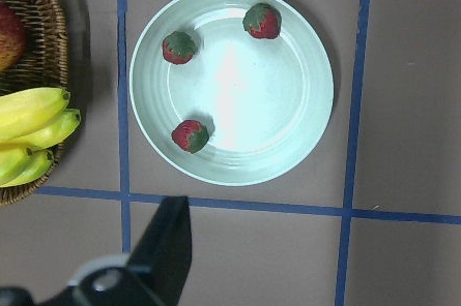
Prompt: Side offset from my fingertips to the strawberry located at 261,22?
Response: Left by 5.4 centimetres

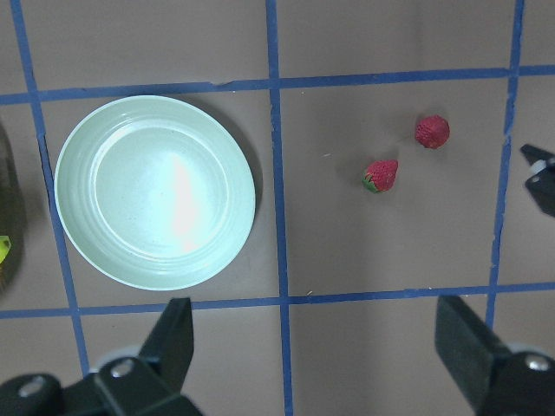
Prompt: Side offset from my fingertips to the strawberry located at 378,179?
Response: Right by 7.6 centimetres

